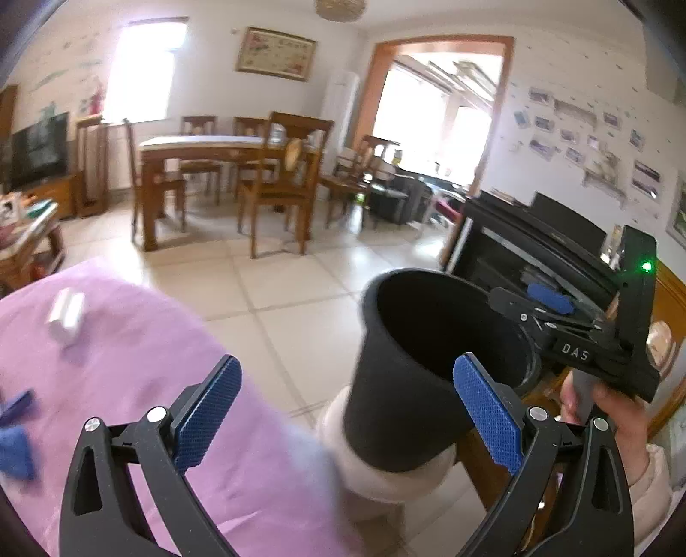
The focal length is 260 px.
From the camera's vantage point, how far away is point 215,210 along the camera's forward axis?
232.2 centimetres

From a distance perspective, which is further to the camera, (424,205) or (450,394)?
(424,205)

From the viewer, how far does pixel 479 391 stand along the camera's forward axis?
86 mm

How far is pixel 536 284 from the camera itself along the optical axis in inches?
9.08

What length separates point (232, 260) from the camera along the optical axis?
5.436 ft

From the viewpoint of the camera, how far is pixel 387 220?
3006 millimetres

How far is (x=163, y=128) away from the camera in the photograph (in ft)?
6.844

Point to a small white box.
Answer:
(63,316)

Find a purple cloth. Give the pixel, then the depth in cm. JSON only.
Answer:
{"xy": [141, 360], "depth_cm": 17.0}

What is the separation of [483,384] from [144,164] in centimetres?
196.2

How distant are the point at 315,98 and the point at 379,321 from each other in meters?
3.565

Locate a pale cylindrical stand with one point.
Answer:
(377, 476)

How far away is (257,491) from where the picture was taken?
0.120 m

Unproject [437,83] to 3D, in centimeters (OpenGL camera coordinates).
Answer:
(150.8, 328.2, -313.6)

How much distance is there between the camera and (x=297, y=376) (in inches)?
41.03

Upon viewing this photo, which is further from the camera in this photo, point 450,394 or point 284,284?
point 284,284

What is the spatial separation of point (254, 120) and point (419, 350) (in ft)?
10.657

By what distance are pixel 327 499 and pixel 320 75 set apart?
382.5 cm

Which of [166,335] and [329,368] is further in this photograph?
[329,368]

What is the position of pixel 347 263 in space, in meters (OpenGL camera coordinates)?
(0.027, 0.180, -1.983)
